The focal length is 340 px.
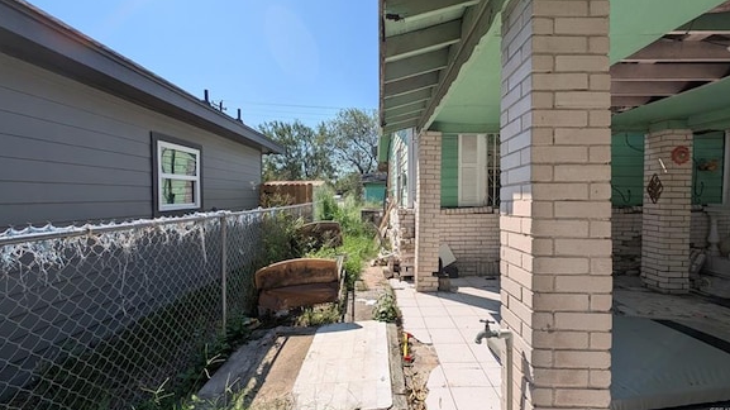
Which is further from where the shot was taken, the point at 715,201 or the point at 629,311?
the point at 715,201

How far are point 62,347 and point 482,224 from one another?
19.2ft

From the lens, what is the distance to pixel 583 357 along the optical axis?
4.88 feet

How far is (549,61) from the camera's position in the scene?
1488mm

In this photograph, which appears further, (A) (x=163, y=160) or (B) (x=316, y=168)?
(B) (x=316, y=168)

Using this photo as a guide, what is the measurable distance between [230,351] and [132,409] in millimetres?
983

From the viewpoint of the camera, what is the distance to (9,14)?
2.58 metres

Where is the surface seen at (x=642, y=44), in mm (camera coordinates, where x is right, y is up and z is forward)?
(1991, 1150, 2363)

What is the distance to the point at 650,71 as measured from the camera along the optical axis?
3.27 metres

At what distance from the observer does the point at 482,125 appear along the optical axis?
550 cm

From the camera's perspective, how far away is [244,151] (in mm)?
8520

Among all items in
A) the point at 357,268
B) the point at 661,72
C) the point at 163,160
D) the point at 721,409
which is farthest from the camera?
the point at 357,268

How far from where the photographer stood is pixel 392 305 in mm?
4258

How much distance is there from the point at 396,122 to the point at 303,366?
3.71 m

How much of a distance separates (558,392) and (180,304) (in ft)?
13.7

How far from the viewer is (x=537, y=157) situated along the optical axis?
4.89 ft

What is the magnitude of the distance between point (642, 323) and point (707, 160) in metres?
5.06

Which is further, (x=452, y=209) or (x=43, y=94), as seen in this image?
(x=452, y=209)

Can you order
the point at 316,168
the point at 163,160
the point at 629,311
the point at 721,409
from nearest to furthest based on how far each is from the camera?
1. the point at 721,409
2. the point at 629,311
3. the point at 163,160
4. the point at 316,168

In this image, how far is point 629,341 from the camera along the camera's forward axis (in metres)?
3.11

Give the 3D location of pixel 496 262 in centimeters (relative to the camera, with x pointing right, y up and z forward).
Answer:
(244, -105, 622)

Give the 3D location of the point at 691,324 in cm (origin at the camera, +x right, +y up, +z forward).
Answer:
(356, -130, 361)

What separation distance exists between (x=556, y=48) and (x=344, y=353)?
2.84m
